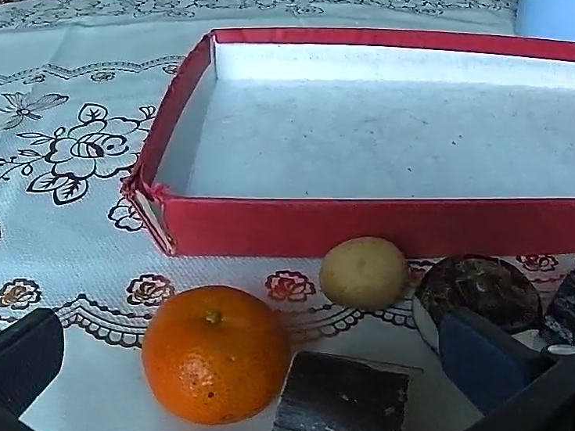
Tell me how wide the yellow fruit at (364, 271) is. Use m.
0.031 m
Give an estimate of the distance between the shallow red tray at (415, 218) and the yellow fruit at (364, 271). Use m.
0.033 m
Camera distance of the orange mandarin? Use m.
0.153 m
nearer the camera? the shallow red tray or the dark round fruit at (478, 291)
the dark round fruit
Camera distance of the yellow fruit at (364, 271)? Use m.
0.194 m
